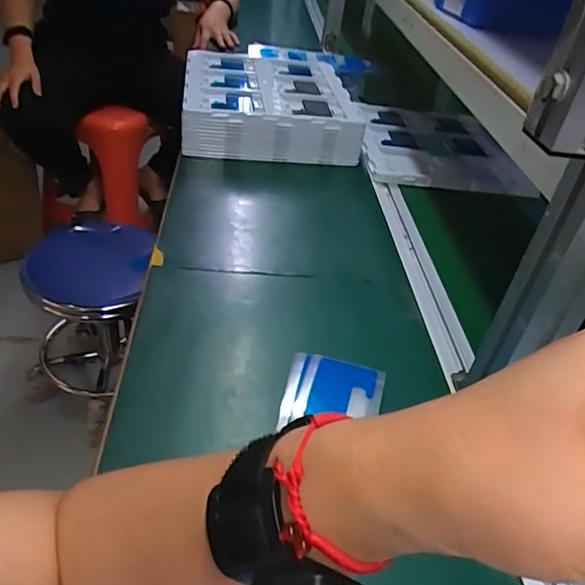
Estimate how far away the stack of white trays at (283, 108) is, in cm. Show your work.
Opposite edges: (182, 108), (365, 122)
Physical span: about 31.6 cm
Span in the image = sqrt((365 - 182)^2 + (122 - 108)^2) = 184 px
Focal length: about 530 px
Depth = focal length * physical span / span in the image = 530 * 31.6 / 184 = 91.0 cm
